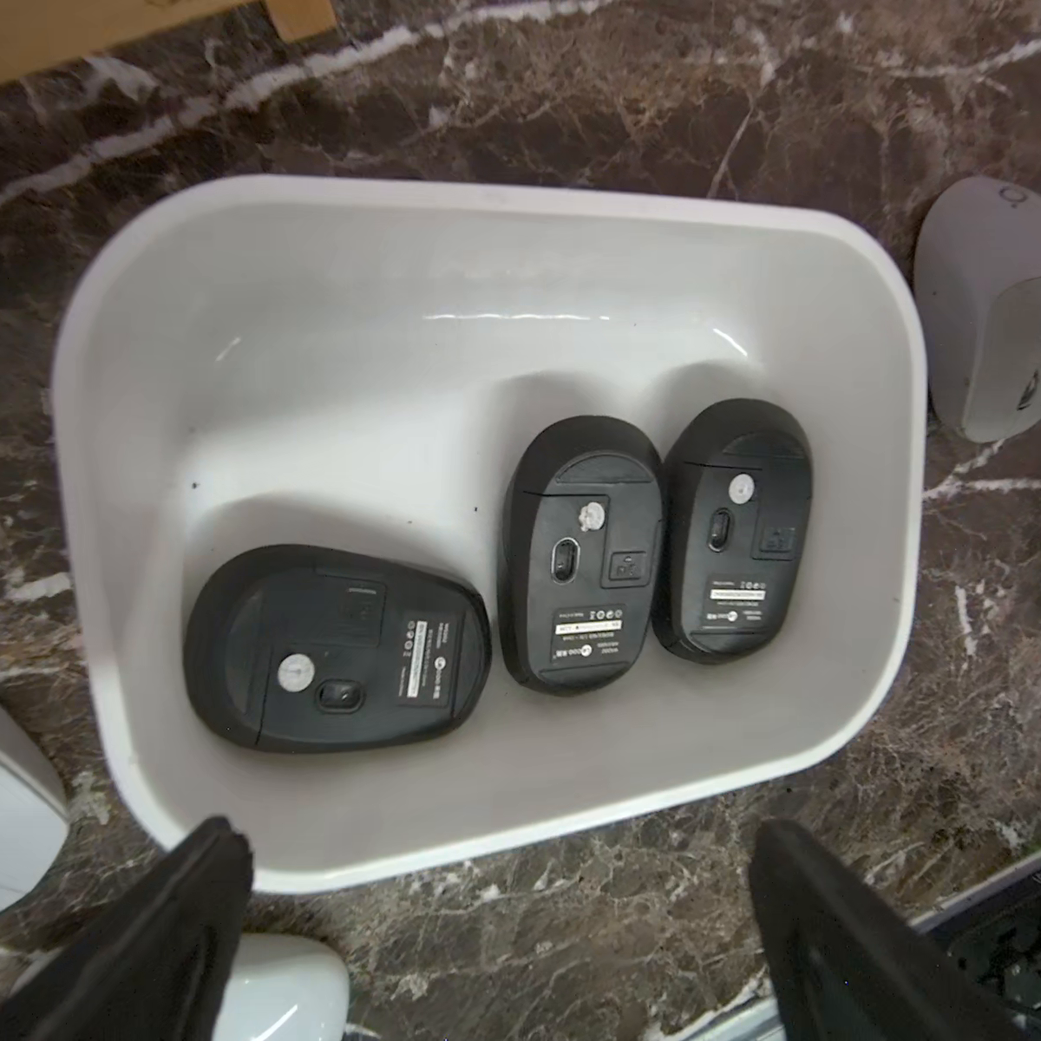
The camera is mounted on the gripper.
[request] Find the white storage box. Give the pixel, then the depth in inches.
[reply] (317, 341), 8 inches
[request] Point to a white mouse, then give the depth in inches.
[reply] (1001, 306), 9 inches
